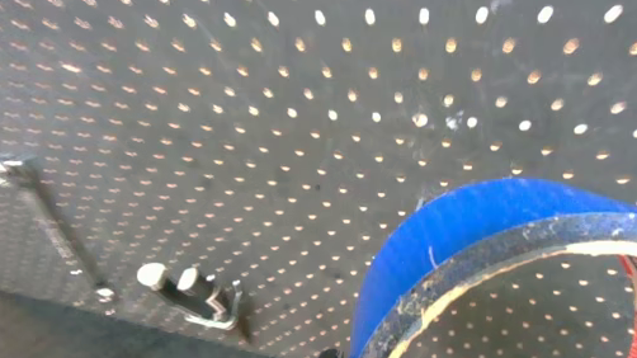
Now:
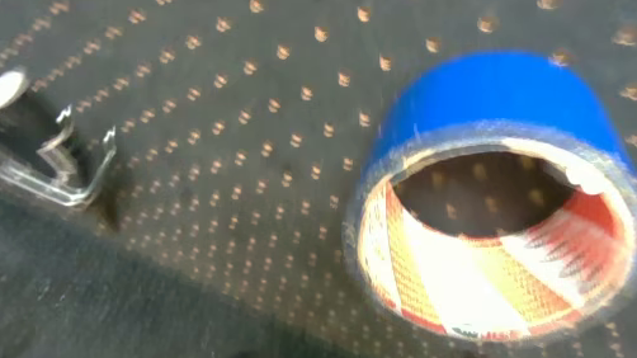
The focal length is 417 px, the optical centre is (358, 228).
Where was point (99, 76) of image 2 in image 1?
[224, 253]
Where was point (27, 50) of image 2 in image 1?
[189, 250]
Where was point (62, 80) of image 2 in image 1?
[207, 260]
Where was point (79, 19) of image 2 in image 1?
[210, 229]
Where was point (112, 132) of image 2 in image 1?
[236, 282]
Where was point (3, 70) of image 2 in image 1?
[176, 264]
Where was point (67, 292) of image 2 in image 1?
out of view
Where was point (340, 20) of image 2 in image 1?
[333, 196]
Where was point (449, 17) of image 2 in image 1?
[383, 181]
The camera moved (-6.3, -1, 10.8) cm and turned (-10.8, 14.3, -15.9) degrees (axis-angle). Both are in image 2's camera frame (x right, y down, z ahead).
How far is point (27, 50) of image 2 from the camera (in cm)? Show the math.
Same point in image 1: (189, 250)
Lens distortion: small
With the camera's turn undone = (189, 250) rotated by (10.8, -14.3, 15.9) degrees = (59, 97)
Shift in y = 97 − 50 = 47 px
Pixels from centre = 97 − 228 = -131 px
Depth = (focal length × move down − pixels from centre × move ahead) / shift = (417 × (-1) − (-131) × 10.8) / 47 = (-417 − (-1414.8)) / 47 = 997.8 / 47 = 21.2 cm
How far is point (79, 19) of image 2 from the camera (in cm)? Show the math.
Same point in image 1: (210, 229)
Lens distortion: small
With the camera's turn undone = (210, 229) rotated by (10.8, -14.3, 15.9) degrees = (91, 81)
Shift in y = 81 − 19 = 62 px
Pixels from centre = 81 − 228 = -147 px
Depth = (focal length × move down − pixels from centre × move ahead) / shift = (417 × (-1) − (-147) × 10.8) / 62 = (-417 − (-1587.6)) / 62 = 1170.6 / 62 = 18.9 cm
